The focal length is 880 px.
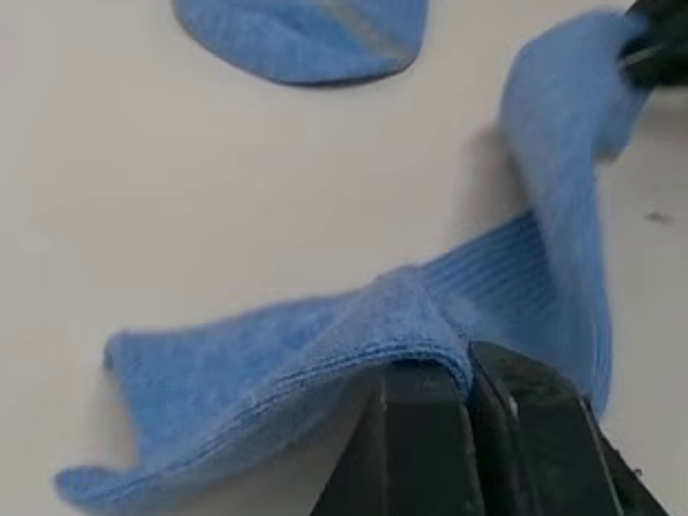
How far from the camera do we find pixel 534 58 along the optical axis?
23.5cm

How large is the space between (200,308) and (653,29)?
145 millimetres

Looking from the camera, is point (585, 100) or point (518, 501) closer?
point (518, 501)

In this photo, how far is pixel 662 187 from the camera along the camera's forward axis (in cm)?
23.7

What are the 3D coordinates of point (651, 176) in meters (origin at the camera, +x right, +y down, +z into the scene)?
(0.085, -0.023, 0.241)

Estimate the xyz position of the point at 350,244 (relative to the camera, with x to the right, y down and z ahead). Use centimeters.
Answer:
(0.2, -0.3, 20.5)

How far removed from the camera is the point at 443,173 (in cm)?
23.1

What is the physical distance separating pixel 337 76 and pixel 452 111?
0.04 metres

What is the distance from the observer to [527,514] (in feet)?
0.21

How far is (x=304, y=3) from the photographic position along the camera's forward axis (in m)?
0.27

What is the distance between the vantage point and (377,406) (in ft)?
0.25

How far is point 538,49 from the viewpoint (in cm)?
23.8

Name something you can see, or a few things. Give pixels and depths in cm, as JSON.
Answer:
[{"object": "stretched sock", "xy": [401, 344], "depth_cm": 8.8}]

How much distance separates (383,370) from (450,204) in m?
0.14

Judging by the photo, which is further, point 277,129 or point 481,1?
point 481,1

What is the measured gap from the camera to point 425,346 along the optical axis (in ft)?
0.28

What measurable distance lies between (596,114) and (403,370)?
0.16 metres
